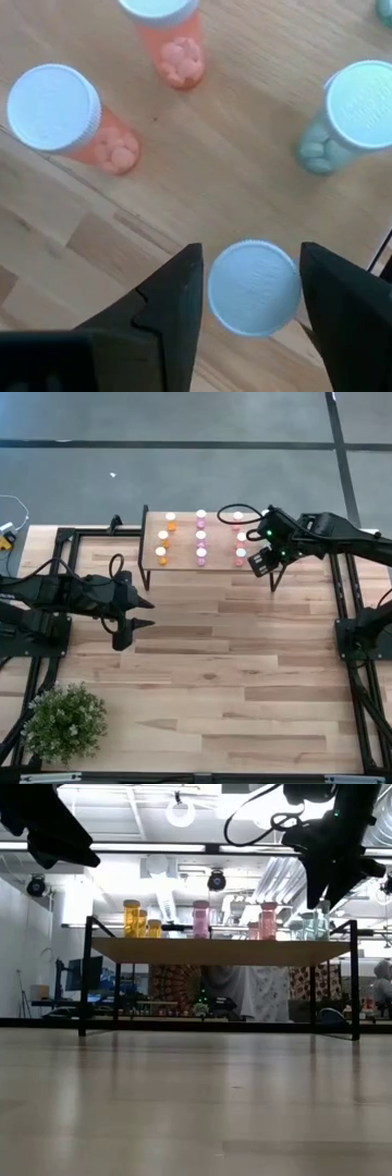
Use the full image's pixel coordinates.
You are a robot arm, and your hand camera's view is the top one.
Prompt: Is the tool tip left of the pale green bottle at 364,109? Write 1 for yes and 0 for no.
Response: 1

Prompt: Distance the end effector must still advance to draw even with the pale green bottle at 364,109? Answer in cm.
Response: 0.6 cm

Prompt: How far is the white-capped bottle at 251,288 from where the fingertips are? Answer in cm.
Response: 1.4 cm

